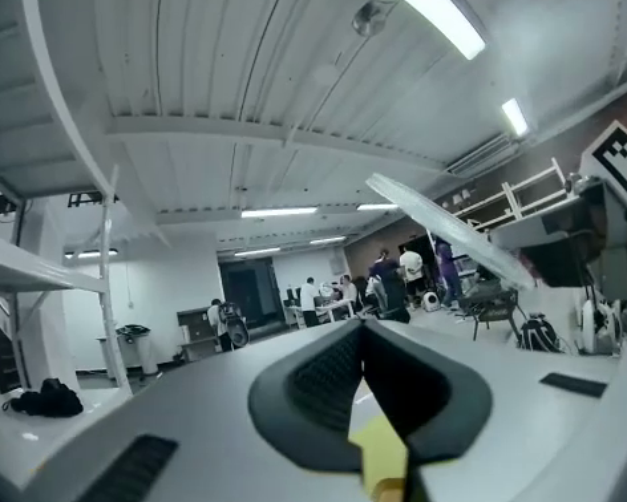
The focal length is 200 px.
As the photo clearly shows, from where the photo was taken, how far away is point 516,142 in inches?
84.03

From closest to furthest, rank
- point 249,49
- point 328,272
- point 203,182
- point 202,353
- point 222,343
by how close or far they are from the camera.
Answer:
point 249,49
point 203,182
point 222,343
point 202,353
point 328,272

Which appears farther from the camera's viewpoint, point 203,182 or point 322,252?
point 322,252

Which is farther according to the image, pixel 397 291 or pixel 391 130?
pixel 397 291

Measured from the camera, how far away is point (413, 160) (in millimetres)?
2768

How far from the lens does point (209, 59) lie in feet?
3.40

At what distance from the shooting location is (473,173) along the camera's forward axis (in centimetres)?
324.9

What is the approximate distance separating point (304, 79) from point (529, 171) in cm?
425.0

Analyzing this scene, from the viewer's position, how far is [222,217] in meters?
3.45

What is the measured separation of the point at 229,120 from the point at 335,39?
3.894ft

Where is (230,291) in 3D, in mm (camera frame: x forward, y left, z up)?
(5073, 2098, -1035)

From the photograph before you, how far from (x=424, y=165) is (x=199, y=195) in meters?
3.69

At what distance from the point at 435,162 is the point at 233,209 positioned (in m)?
3.86

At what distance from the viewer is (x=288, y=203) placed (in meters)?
3.92

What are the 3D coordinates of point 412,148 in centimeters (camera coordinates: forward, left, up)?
(262.7, -152.0, 161.9)

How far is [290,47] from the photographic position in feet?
3.47

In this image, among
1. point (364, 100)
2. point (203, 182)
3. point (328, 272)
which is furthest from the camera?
point (328, 272)

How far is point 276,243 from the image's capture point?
16.099 feet

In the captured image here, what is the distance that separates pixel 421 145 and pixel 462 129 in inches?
28.61

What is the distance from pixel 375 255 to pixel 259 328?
371.4 cm

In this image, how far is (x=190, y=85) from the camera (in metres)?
1.21

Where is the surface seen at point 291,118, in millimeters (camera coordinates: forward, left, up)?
(1812, 272, 1335)

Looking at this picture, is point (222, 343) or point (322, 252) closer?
point (222, 343)
